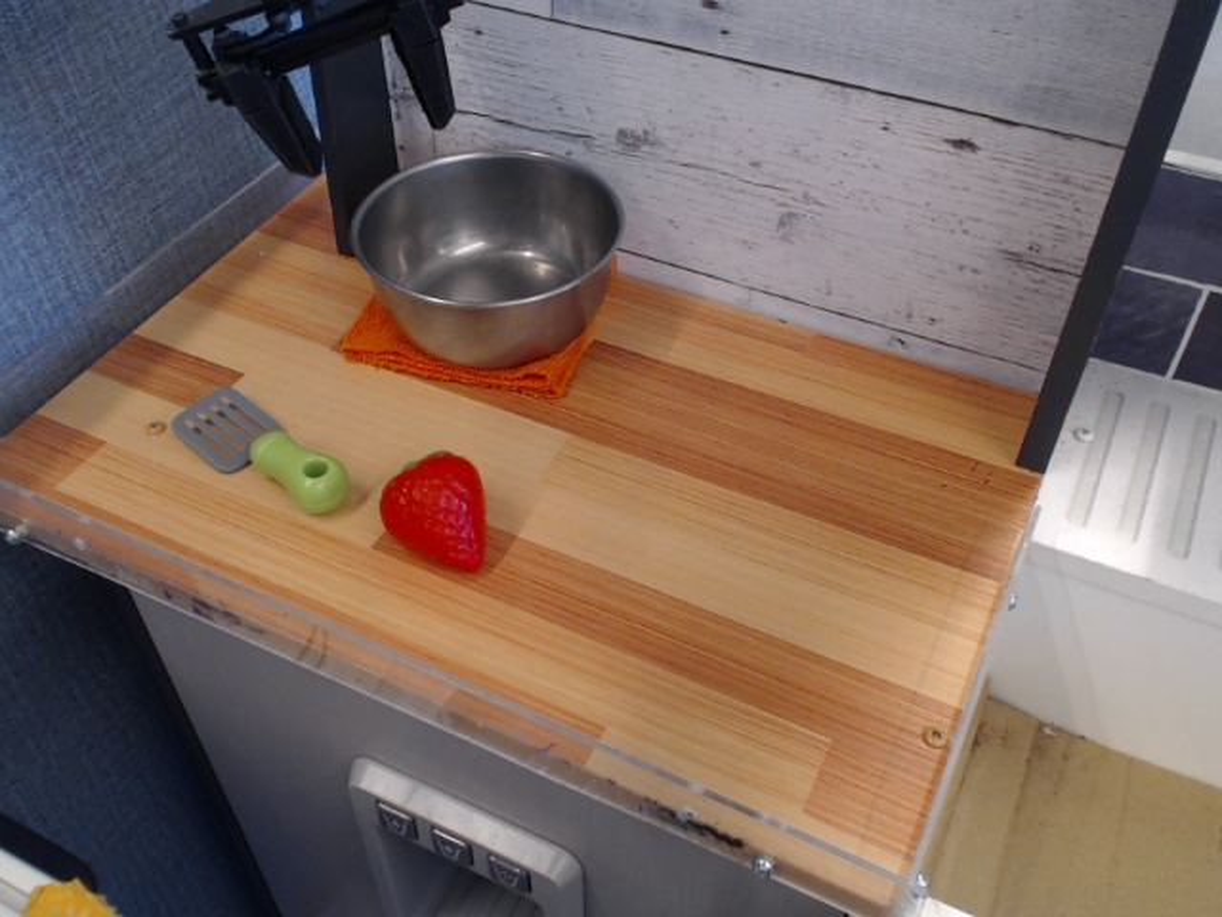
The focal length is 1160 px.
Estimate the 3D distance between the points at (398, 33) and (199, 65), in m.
0.074
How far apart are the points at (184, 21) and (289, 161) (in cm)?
5.9
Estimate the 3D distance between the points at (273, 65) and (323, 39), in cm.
2.1
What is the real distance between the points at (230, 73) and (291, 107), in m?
0.035
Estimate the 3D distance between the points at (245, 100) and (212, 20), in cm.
2.9
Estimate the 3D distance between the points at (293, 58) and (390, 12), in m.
0.041
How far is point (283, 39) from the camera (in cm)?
42.5
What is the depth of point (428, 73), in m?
0.430
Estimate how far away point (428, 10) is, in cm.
41.8
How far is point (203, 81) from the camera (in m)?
0.423
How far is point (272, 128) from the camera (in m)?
0.431
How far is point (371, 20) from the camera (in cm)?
42.1
